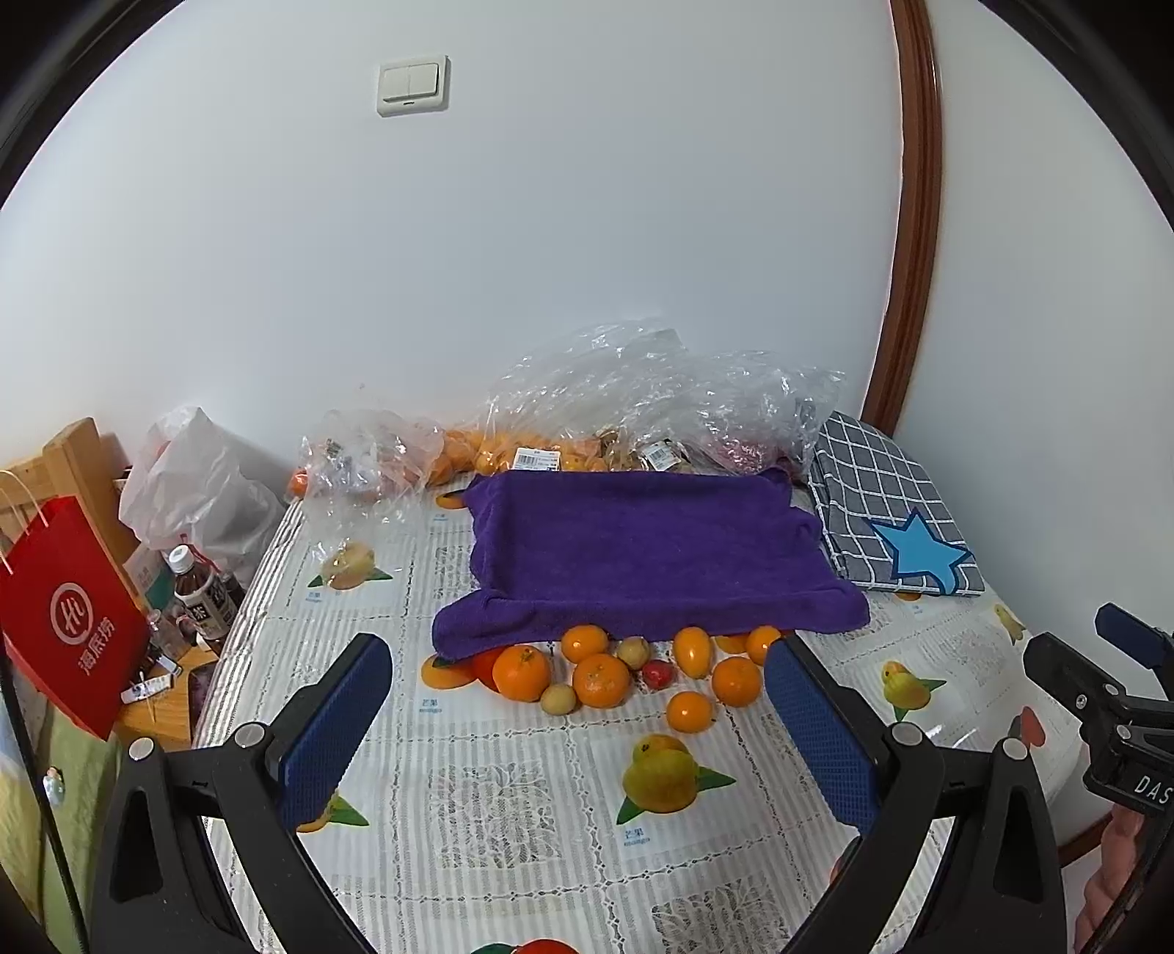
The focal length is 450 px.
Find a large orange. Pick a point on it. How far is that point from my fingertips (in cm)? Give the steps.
Where the fingertips would meet: pixel (578, 624), depth ≈ 13.1 cm
Large orange: pixel (601, 680), depth ≈ 30.1 cm
Ahead = object depth − fingertip depth = 30.1 − 13.1 = 17.0 cm
Right of the fingertips ≈ 1.6 cm
Down from the fingertips ≈ 8.7 cm
Distance = √(ahead² + right² + down²) = √(17.0² + 1.6² + 8.7²) = 19.2 cm
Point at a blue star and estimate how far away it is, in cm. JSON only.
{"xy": [919, 555], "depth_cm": 43.9}
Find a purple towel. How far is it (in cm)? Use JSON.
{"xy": [633, 555], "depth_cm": 45.2}
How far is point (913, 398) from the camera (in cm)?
64.8
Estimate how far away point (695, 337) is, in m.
0.624
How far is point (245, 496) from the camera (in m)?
0.497
